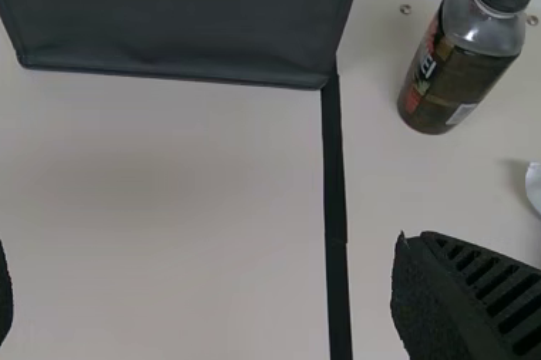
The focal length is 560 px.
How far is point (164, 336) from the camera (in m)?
0.429
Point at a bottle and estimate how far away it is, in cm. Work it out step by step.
Position in the image: (476, 33)
Edges: (430, 24), (510, 64)
Size in pixels = √((510 − 430)² + (64 − 24)²) = 89 px
Real size ≈ 6.9 cm
Distance = focal length × real size / size in pixels = 560 × 6.9 / 89 = 43.4 cm
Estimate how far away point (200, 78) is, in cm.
53.0
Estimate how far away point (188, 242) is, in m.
0.463
